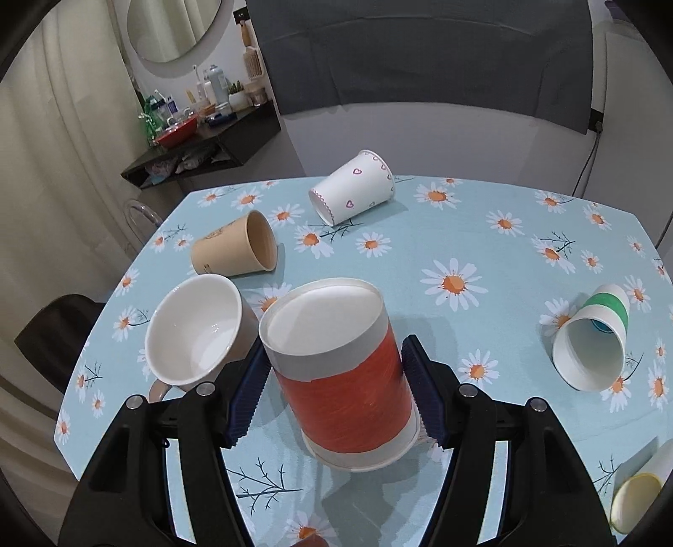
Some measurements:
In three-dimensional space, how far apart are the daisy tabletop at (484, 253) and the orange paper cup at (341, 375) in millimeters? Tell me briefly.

Around 241mm, point to point.

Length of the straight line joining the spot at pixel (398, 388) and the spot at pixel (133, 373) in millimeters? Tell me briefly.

Close to 304mm.

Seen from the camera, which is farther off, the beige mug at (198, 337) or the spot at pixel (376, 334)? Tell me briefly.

The beige mug at (198, 337).

